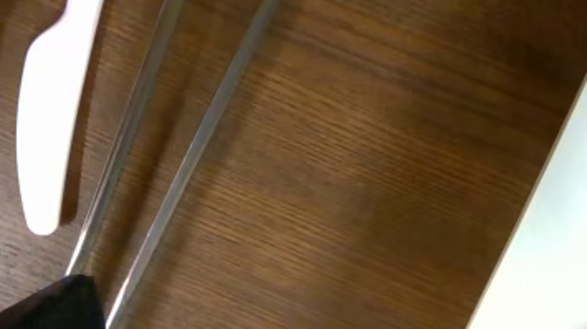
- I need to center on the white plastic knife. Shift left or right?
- left
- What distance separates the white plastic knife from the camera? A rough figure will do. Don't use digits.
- twenty centimetres
